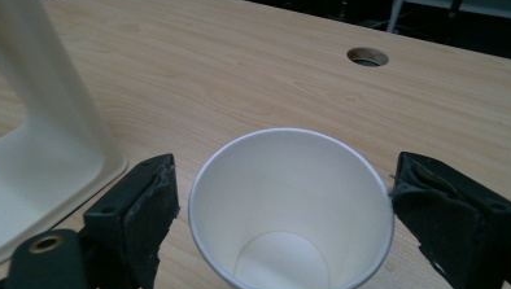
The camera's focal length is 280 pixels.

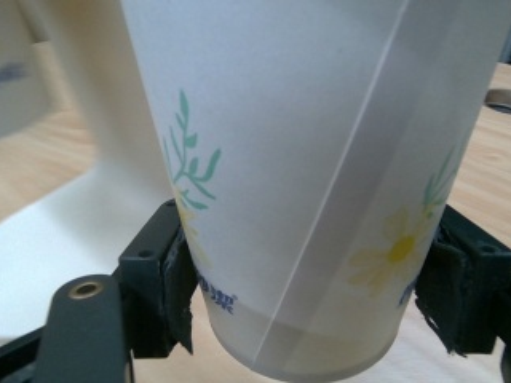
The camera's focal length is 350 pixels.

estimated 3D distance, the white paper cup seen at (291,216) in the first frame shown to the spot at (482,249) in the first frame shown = 88 millimetres
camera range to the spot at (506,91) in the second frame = 313 millimetres
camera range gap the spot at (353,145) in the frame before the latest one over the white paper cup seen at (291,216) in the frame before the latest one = 92 millimetres
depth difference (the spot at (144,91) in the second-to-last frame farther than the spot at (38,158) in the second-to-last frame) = 83 millimetres
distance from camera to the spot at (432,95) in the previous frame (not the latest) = 283 millimetres
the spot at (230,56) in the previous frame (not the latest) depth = 344 millimetres
